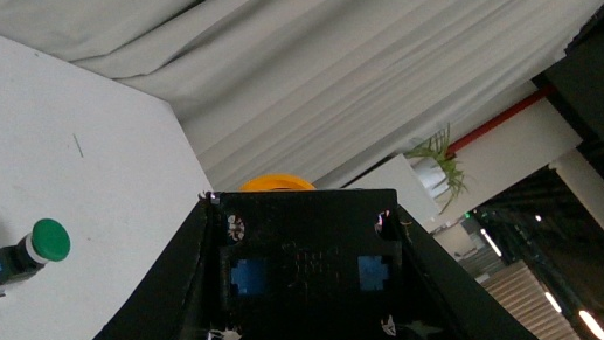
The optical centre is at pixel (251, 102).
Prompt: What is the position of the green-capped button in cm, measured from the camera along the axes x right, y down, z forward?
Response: (-16.9, 11.6, 38.5)

